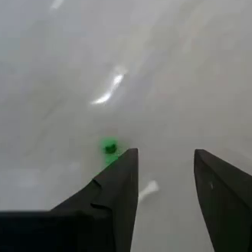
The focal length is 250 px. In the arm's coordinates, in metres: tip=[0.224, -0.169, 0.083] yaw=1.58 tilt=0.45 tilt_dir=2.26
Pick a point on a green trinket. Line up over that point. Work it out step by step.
Green trinket: pixel (108, 148)
Spot straight below the gripper: (119, 134)
Error right in the picture ≈ -0.009 m
Error up in the picture ≈ -0.009 m
Picture right, in the arm's axes = (cos(yaw), sin(yaw)) = (cos(1.58), sin(1.58)) = (-0.009, 1.000)
Picture up, in the arm's axes = (-sin(yaw), cos(yaw)) = (-1.000, -0.009)
Move = error right · picture right + error up · picture up = -0.009 · (-0.009, 1.000) + (-0.009) · (-1.000, -0.009) = (0.009, -0.009) m
Goal = tip + move = (0.224, -0.169) + (0.009, -0.009) = (0.233, -0.178) m
Distance to move = √(0.009² + (-0.009)²) = 0.013 m
Lined up to begin with (within 0.02 m)? 0.013 < 0.02, so yes
